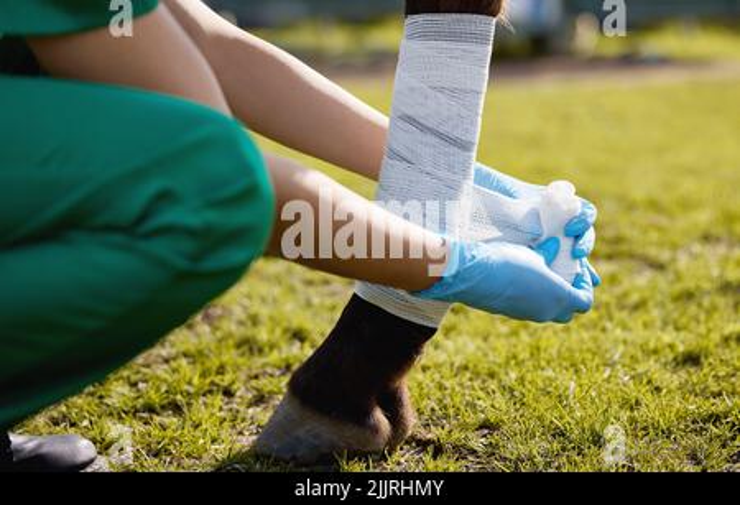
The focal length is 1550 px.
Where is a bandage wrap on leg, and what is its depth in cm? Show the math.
Location: (438, 137)
Edge pixels: (415, 321), (451, 15)
Apparent size = √((451 - 415)² + (321 - 15)²) = 308 px
Physical size ≈ 30.1 cm
Depth = focal length × physical size / apparent size = 1550 × 30.1 / 308 = 151.5 cm
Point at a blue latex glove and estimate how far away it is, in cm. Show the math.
Location: (512, 282)
Edge pixels: (415, 293), (592, 295)
Apparent size = √((592 - 415)² + (295 - 293)²) = 177 px
Physical size ≈ 16.1 cm
Depth = focal length × physical size / apparent size = 1550 × 16.1 / 177 = 141.0 cm
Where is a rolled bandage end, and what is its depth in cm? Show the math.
Location: (556, 224)
Edge pixels: (556, 181), (566, 280)
Apparent size = √((566 - 556)² + (280 - 181)²) = 100 px
Physical size ≈ 9.7 cm
Depth = focal length × physical size / apparent size = 1550 × 9.7 / 100 = 150.3 cm
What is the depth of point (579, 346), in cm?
190.0
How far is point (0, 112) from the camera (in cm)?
129.5
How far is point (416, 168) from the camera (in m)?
1.512
